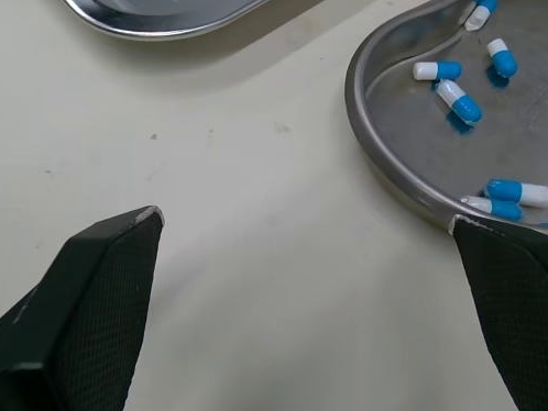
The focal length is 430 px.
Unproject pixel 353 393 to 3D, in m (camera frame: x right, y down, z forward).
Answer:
(0.023, 0.055, 0.125)

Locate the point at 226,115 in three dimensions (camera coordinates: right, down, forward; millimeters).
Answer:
(-19, -36, 172)

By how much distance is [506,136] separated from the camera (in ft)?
0.553

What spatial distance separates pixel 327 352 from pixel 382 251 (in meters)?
0.039

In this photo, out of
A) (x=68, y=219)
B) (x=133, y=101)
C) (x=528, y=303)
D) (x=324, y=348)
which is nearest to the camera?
(x=528, y=303)

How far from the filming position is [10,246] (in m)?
0.150

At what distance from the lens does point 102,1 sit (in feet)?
0.616

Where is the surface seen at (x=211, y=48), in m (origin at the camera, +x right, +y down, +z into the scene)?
(-0.028, -0.069, 0.187)

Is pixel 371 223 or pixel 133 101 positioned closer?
pixel 371 223

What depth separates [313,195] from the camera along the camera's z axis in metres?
0.157

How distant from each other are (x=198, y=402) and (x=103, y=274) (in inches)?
2.71

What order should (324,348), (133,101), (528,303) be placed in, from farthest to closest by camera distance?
(133,101) > (324,348) > (528,303)

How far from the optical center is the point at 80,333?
0.203 feet

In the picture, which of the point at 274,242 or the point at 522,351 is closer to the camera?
the point at 522,351

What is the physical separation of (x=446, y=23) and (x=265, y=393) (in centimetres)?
15.9

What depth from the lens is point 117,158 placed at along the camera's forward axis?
0.164m

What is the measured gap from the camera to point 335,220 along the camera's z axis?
0.501 feet

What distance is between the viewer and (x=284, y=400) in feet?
0.412

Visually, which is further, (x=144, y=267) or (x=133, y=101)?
(x=133, y=101)

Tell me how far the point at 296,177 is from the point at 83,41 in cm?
11.9

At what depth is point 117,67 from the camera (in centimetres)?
18.4

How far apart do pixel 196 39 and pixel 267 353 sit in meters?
0.137

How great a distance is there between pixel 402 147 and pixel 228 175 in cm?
6.6
